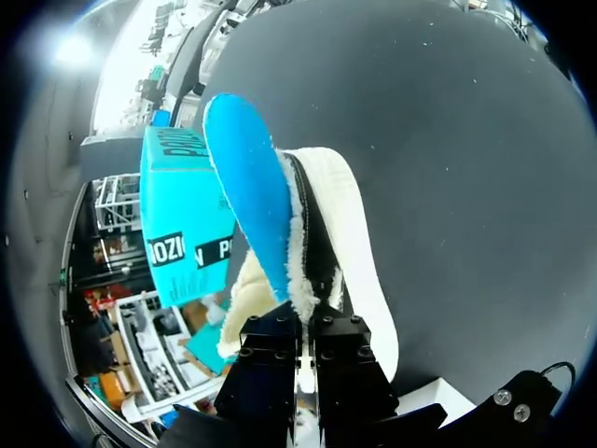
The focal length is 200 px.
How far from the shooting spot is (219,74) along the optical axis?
358 mm

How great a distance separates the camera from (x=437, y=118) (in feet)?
0.399

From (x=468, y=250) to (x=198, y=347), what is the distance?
1.690 metres

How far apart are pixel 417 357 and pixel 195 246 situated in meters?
0.352

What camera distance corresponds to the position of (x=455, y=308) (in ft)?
0.427

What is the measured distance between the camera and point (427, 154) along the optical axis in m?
0.136

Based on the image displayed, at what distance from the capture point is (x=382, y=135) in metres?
0.159

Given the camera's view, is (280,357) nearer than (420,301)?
Yes

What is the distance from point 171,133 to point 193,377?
1.916 meters

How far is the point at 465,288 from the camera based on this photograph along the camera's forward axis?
12.5 centimetres

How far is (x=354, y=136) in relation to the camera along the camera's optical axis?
0.177 m

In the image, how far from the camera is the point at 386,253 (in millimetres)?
173

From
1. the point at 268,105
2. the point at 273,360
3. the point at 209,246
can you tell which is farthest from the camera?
the point at 209,246

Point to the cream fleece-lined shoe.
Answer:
(354, 224)

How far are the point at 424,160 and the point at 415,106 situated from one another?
0.171ft

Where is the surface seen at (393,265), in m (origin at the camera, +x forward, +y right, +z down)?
(0.170, 0.083, 0.033)

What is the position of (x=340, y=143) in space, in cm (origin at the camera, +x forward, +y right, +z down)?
(18.9, 3.7, -9.0)
